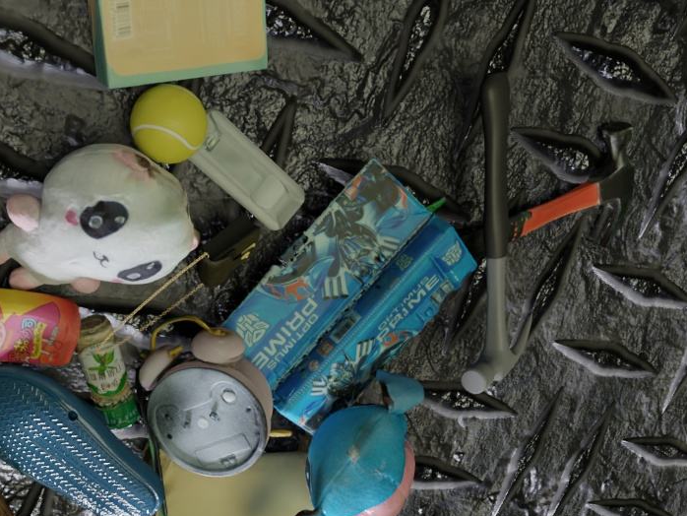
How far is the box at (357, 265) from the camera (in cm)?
88.1
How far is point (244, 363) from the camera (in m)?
0.903
